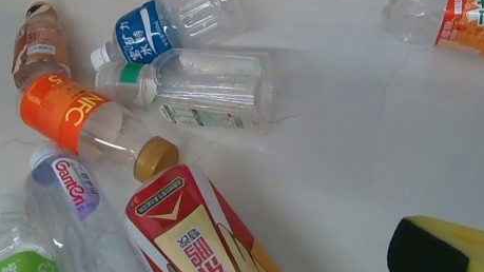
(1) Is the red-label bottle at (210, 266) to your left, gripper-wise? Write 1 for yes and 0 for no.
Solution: 0
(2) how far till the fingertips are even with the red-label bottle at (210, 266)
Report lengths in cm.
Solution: approximately 9.9 cm
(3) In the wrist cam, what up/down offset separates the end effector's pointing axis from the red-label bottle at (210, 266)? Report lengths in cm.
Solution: 12.9 cm down
